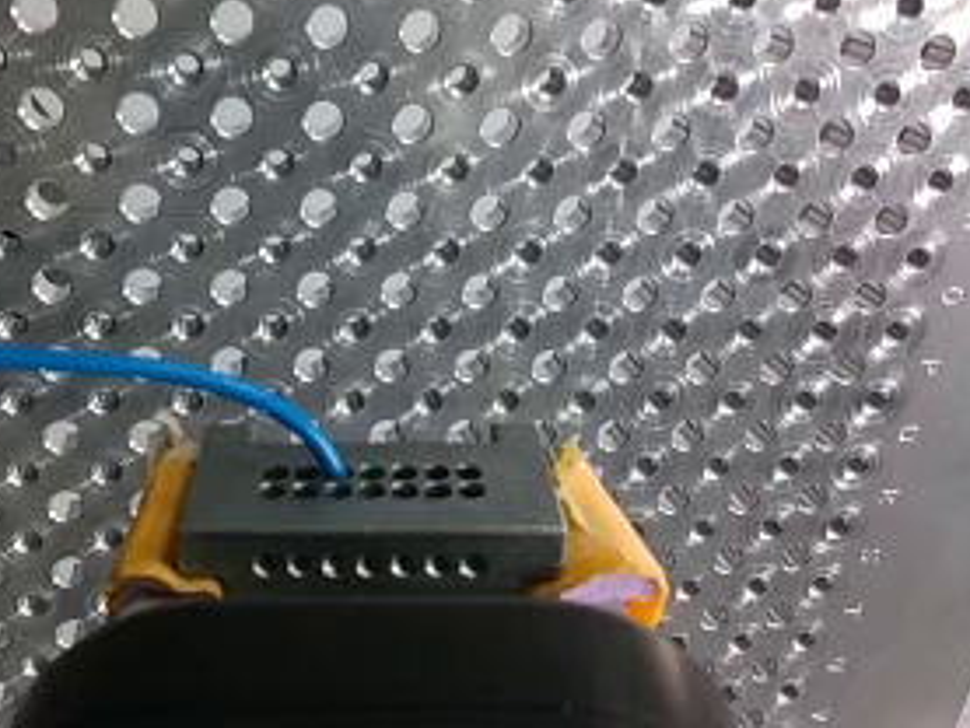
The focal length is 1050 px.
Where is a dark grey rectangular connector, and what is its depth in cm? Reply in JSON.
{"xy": [439, 519], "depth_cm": 11.3}
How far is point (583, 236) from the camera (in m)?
0.252
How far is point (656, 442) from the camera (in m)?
0.278
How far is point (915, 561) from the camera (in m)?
0.307
